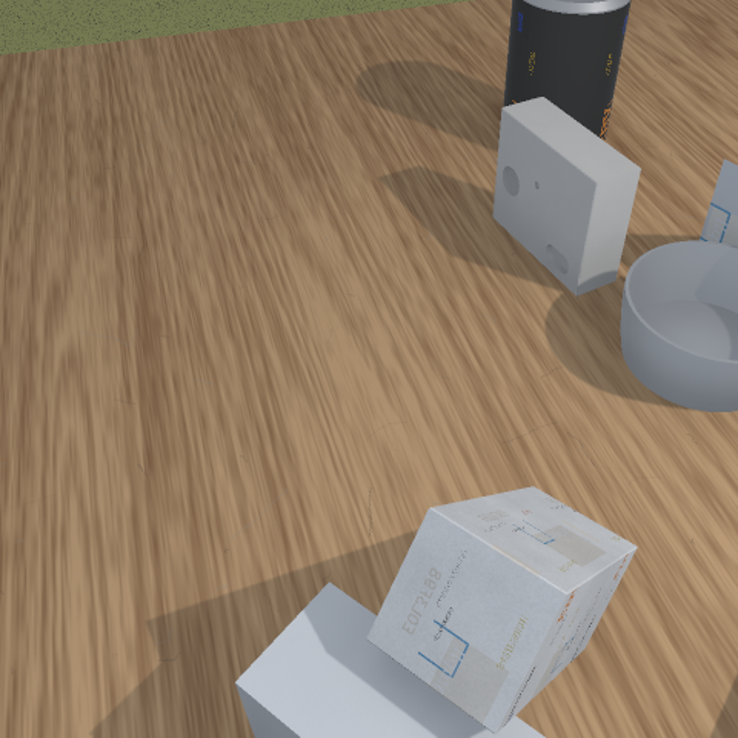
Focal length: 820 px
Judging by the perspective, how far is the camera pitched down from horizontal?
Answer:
45°
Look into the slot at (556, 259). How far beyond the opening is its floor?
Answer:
0.004 m
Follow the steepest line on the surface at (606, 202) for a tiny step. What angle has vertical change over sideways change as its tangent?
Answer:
90°
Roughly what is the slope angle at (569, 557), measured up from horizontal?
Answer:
43°
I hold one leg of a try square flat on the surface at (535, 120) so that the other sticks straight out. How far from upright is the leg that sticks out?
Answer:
0°
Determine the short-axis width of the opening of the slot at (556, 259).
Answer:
0.012 m
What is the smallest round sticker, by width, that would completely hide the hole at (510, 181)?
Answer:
0.018 m
